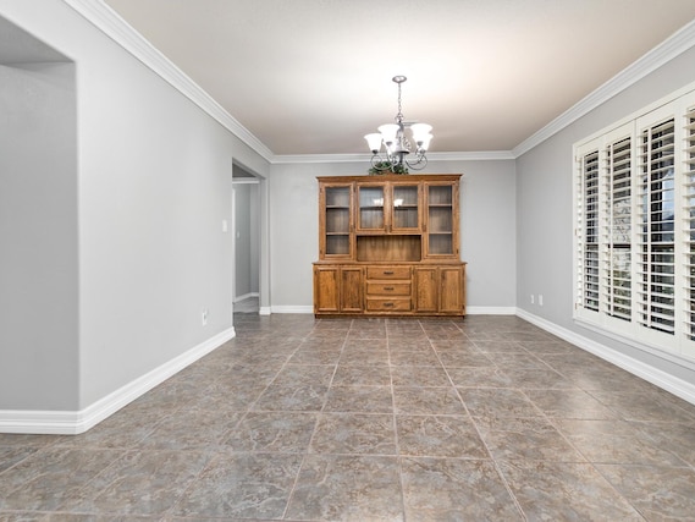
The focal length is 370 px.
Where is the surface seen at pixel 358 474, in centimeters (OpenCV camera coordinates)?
(5, 94, 165)

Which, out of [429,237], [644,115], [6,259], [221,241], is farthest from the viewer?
[429,237]

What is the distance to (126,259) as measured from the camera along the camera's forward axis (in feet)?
8.27

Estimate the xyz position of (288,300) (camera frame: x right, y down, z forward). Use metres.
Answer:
(-0.93, 0.62, 6.00)

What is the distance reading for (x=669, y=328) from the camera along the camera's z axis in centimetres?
258

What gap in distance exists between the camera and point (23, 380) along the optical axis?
2.14 metres

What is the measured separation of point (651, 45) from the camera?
2.61 metres

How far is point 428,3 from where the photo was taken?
86.9 inches

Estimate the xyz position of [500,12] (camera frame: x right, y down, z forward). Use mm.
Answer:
(949, -1537, 2289)

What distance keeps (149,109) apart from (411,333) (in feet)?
11.2

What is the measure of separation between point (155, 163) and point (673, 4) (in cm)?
353

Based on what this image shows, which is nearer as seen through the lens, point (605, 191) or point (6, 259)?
point (6, 259)

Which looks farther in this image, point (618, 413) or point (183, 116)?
point (183, 116)

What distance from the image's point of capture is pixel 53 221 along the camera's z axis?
6.96ft

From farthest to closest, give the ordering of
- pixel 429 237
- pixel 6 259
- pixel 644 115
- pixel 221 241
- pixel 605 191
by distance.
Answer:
pixel 429 237 > pixel 221 241 > pixel 605 191 > pixel 644 115 > pixel 6 259

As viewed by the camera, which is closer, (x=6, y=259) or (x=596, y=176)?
(x=6, y=259)

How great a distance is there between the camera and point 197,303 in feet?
11.5

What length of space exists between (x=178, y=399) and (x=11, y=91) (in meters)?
2.05

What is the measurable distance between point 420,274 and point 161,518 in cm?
437

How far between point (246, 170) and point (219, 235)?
137 cm

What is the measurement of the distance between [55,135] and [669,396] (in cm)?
415

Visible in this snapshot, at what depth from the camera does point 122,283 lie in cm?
248

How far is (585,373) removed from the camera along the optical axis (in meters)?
2.96
